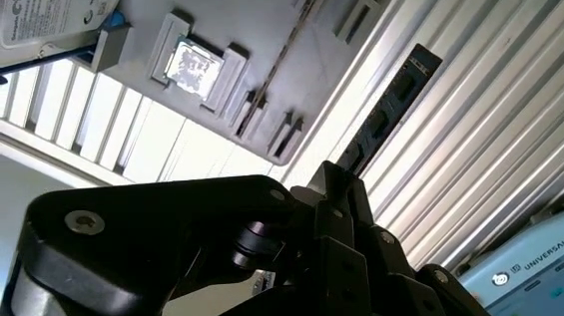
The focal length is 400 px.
Query: Can u tell how long the ram is
Result: 5.1 centimetres
